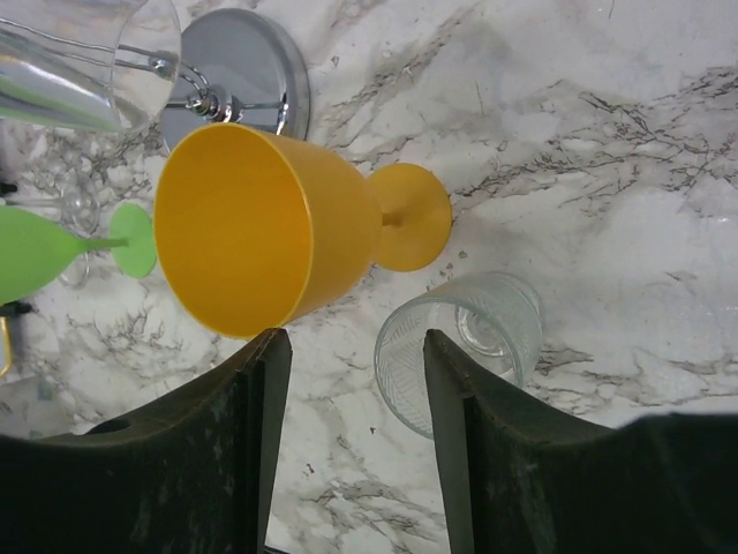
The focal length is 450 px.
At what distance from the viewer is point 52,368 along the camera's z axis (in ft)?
1.863

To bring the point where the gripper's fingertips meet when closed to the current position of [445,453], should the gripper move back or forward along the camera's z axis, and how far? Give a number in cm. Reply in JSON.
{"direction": "back", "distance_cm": 4.6}

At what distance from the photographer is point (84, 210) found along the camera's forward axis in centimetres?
48.5

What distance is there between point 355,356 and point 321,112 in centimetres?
18.6

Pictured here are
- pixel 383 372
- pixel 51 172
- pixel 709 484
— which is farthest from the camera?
pixel 51 172

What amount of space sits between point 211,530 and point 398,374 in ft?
0.441

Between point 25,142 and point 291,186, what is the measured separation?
49.1cm

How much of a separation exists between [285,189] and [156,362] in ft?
1.114

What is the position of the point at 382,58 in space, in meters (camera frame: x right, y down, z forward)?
(0.007, -0.151, 0.306)

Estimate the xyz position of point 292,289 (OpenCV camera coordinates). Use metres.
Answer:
(-0.038, 0.004, 0.216)

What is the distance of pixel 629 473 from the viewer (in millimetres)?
35

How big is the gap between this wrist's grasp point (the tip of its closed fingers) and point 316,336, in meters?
0.222

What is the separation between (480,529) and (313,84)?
32.7cm

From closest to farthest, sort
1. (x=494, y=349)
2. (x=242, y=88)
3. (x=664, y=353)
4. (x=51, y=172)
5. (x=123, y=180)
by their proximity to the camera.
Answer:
(x=664, y=353)
(x=494, y=349)
(x=242, y=88)
(x=123, y=180)
(x=51, y=172)

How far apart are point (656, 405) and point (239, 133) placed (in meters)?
0.267

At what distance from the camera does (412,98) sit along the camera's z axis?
0.301 metres

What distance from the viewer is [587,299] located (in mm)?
269

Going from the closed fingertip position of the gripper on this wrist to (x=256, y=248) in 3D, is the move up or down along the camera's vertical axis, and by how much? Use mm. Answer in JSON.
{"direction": "up", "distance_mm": 35}

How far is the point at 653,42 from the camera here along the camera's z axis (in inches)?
9.29

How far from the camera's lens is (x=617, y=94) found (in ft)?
0.810

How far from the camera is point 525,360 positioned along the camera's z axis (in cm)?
19.0

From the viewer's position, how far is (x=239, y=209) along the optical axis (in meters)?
0.207

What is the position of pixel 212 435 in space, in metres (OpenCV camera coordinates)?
(-0.028, 0.027, 0.078)

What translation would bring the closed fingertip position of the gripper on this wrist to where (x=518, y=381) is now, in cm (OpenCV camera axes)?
(6.5, 2.1, 3.3)

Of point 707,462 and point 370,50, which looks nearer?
point 707,462

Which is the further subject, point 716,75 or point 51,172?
point 51,172

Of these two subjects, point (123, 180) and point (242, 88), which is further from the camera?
point (123, 180)
